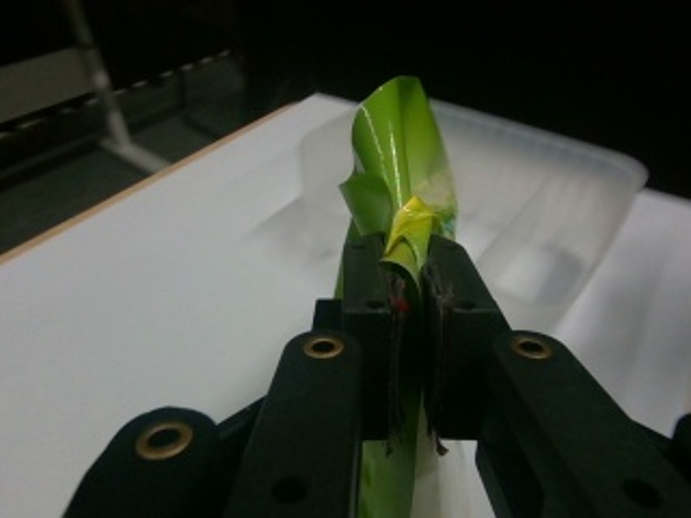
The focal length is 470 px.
Which is closer to the camera if you compare the spot at (422, 232) and the pouch located at (549, 206)? -> The spot at (422, 232)
Which is closer to the camera if you compare the spot at (266, 98) and the spot at (98, 430)? -> The spot at (98, 430)
Which is closer to the camera if you compare the spot at (160, 72) and the spot at (150, 344)? -> The spot at (150, 344)
Which is closer to the camera if you compare the spot at (89, 121) and the spot at (331, 214)? -> The spot at (331, 214)
How far off is the spot at (422, 232) from the pouch located at (549, 206) (cm)? No need to be exact. -> 32 centimetres
